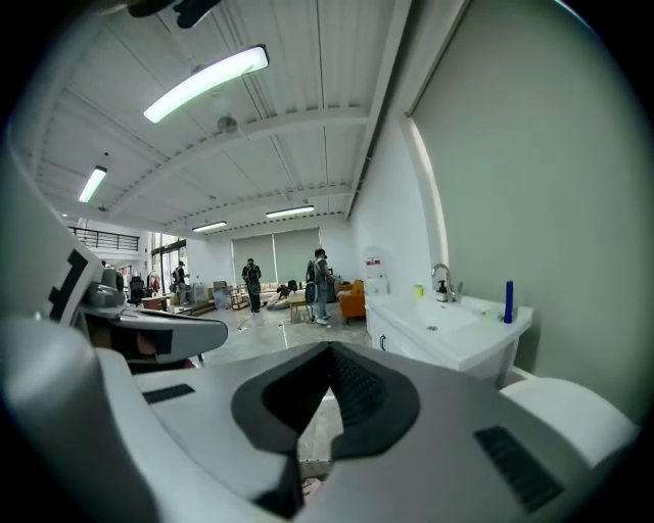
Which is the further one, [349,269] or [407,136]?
[349,269]

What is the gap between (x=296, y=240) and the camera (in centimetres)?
472.5

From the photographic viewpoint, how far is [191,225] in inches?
148.71

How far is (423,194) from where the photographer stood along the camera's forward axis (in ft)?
3.716

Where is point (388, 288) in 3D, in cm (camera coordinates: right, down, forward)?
(88.7, 31.8, 216.1)

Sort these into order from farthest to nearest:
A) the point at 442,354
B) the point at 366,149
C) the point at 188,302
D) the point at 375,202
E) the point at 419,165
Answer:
the point at 188,302
the point at 375,202
the point at 366,149
the point at 419,165
the point at 442,354

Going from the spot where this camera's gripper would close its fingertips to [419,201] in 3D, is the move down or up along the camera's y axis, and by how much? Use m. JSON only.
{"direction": "up", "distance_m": 0.617}

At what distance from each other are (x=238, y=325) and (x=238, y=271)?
211.1cm

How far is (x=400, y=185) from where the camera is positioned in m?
1.452

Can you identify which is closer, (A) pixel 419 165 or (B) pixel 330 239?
(A) pixel 419 165

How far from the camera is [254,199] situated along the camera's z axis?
3521mm

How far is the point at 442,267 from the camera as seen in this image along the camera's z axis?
847 mm

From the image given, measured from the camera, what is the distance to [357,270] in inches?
188.95

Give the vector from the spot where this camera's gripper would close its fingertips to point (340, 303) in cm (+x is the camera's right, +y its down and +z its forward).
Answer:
(25.3, 65.3, 278.5)

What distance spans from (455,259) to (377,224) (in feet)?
5.085

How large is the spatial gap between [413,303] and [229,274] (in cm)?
536.6

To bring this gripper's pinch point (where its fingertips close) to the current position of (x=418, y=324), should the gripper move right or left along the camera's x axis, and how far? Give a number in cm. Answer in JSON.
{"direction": "right", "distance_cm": 47.9}

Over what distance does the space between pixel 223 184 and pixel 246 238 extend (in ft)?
7.454

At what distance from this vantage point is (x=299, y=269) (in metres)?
4.758

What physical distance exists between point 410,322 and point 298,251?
170.61 inches

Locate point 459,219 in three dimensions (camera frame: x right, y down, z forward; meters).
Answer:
(0.967, -0.351, 0.915)

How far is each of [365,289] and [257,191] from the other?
10.364 ft

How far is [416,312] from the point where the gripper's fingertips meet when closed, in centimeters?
98.9

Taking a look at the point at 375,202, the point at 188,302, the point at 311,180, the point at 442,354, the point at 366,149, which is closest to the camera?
the point at 442,354

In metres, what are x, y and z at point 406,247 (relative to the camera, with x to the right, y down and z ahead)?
(0.836, -0.203, 1.547)

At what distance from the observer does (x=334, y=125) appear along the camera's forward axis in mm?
1445

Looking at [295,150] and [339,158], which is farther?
[339,158]
